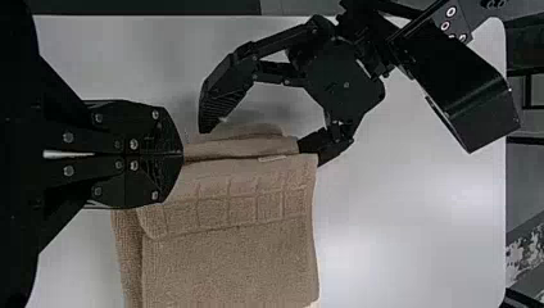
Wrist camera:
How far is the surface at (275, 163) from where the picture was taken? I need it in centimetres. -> 27.2
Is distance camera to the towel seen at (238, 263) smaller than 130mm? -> nope
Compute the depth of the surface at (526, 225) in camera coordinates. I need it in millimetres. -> 2475
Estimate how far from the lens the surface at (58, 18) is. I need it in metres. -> 0.215
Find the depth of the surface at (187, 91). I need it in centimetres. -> 26.5
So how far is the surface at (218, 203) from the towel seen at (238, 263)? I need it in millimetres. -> 66
